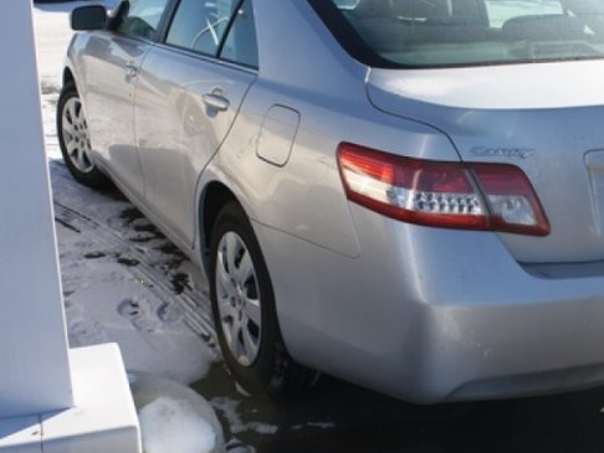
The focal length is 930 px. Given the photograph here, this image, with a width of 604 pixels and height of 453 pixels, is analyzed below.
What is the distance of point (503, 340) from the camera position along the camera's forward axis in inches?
101

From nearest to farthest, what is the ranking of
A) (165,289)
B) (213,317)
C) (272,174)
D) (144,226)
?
(272,174), (213,317), (165,289), (144,226)

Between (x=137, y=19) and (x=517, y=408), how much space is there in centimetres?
274

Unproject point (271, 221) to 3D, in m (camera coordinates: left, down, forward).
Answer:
(0.10, -0.02, 3.09)

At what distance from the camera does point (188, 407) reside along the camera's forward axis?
268cm

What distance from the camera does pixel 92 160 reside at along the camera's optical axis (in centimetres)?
566

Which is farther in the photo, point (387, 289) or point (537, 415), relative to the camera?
point (537, 415)

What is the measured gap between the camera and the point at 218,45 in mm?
3776

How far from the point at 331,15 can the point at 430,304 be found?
1199mm

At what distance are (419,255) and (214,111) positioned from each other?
51.4 inches

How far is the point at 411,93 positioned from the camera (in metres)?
2.75

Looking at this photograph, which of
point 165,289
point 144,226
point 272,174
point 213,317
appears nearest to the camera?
point 272,174

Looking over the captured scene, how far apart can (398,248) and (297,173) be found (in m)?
0.54

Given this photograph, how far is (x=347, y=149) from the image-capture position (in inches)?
108

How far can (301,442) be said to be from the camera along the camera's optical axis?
10.6ft

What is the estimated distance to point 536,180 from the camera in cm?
257

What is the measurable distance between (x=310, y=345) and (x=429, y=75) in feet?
3.12

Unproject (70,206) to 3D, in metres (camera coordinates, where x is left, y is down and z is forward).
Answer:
(1.38, -0.12, 5.67)

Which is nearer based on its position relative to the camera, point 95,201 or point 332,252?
point 332,252

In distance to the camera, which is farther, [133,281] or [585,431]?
[133,281]

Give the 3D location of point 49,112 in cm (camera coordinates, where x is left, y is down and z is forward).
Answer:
(220, -100, 829)

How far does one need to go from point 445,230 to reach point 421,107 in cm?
38

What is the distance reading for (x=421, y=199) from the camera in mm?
2553
